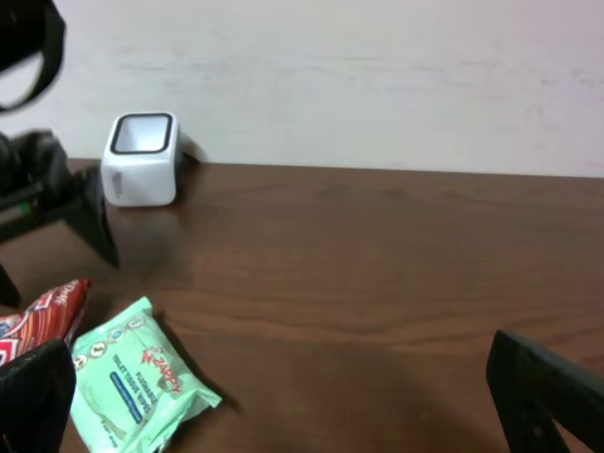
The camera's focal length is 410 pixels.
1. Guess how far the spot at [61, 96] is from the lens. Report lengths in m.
0.591 metres or so.
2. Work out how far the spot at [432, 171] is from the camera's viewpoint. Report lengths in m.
I'd estimate 0.612 metres.
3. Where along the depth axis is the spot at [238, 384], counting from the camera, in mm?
287 millimetres, roughly.
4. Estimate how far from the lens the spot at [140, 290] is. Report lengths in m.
It's roughly 0.370 metres from the lens.
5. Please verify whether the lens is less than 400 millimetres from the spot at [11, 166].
Yes.
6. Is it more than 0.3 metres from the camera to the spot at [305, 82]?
Yes.
